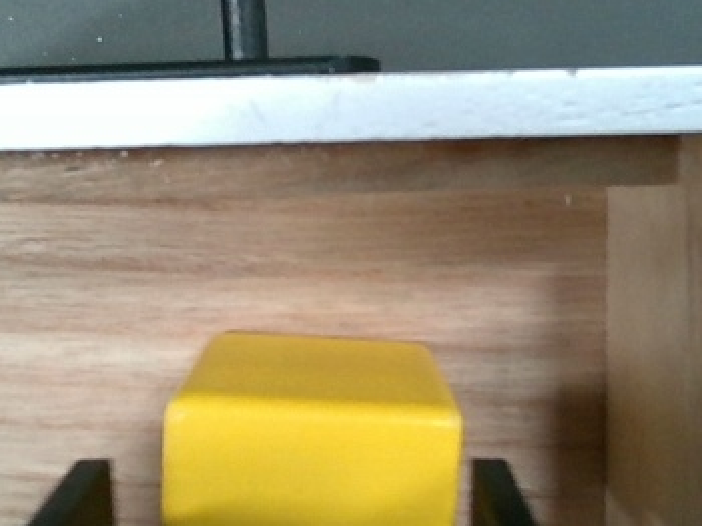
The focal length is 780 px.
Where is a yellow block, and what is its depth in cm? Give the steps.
Location: (309, 504)
Endpoints: (161, 501), (455, 518)
Span in pixels = √((455 − 161)² + (518 − 501)²) = 294 px
Real span ≈ 4.9 cm
Distance from the camera = focal length × real span ÷ span in pixels = 780 × 4.9 ÷ 294 = 13.0 cm
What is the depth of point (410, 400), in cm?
13.2
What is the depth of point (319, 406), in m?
0.128
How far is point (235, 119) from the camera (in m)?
0.103
